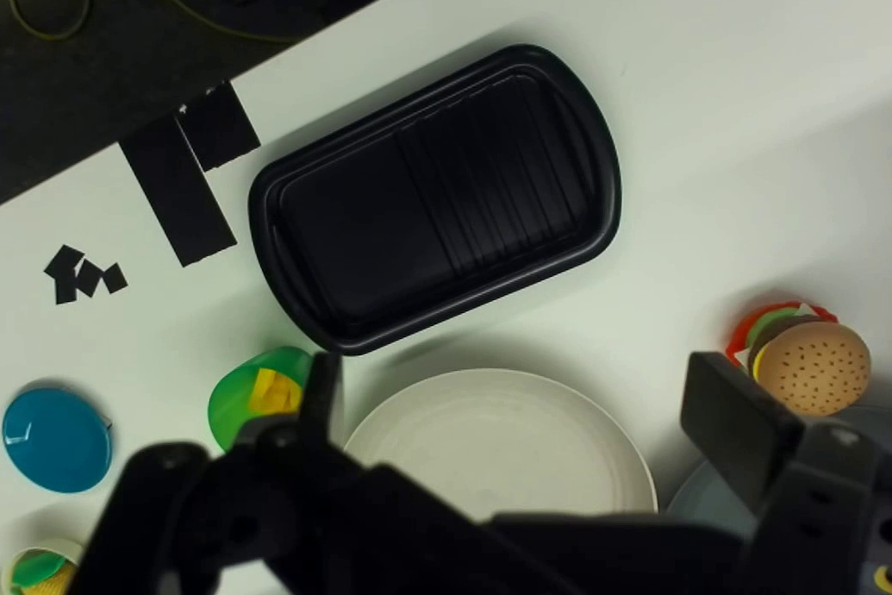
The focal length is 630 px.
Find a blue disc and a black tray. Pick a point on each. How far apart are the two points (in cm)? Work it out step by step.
Blue disc: pixel (53, 427), depth ≈ 53.7 cm
Black tray: pixel (448, 201), depth ≈ 45.8 cm
Offset across the image ≈ 37.4 cm
Depth offset = 53.7 − 45.8 = 7.9 cm
Total distance = √(offset across the image² + depth offset²) = √(37.4² + 7.9²) = 38.2 cm
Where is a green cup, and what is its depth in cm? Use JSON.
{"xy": [287, 360], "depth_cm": 45.6}
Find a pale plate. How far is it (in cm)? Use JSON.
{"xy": [490, 434], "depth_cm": 50.2}
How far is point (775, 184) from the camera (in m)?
0.44
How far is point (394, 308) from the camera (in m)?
0.48
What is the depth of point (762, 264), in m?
0.45
